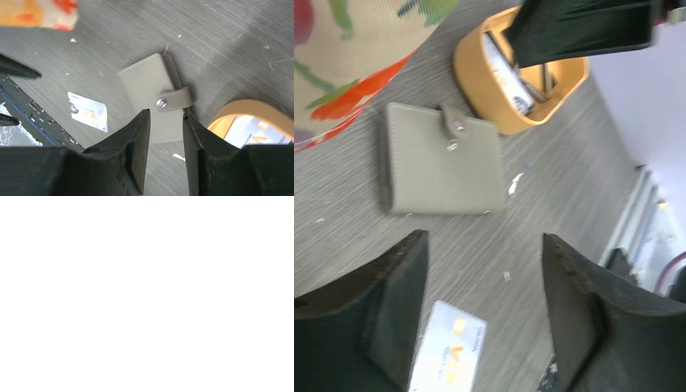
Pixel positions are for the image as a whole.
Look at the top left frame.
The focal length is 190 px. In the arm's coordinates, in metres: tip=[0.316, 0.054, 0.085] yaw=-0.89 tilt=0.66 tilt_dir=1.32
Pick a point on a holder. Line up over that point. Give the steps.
Holder: at (149, 87)
Where the gripper would land: (196, 84)
Offset right in the picture ≈ -0.053 m
Offset up in the picture ≈ -0.005 m
Picture right, in the arm's axes = (cos(yaw), sin(yaw)) = (cos(-0.89), sin(-0.89)) = (0.629, -0.777)
Picture up, in the arm's axes = (-sin(yaw), cos(yaw)) = (0.777, 0.629)
Move = offset right · picture right + offset up · picture up = -0.053 · (0.629, -0.777) + (-0.005) · (0.777, 0.629) = (-0.037, 0.038) m
Goal = tip + move = (0.316, 0.054) + (-0.037, 0.038) = (0.279, 0.092) m
Distance to move = √((-0.037)² + 0.038²) = 0.053 m
Lined up before the move (within 0.02 m)? 0.053 ≥ 0.02, so no
